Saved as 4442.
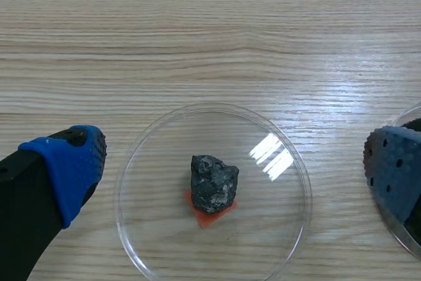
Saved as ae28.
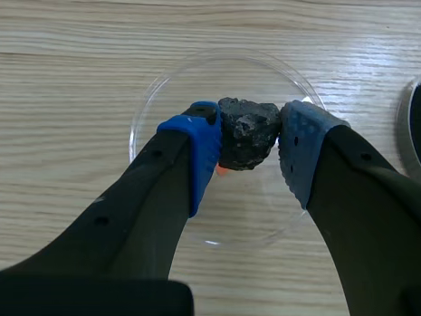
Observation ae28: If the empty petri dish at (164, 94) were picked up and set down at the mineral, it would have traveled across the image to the right.
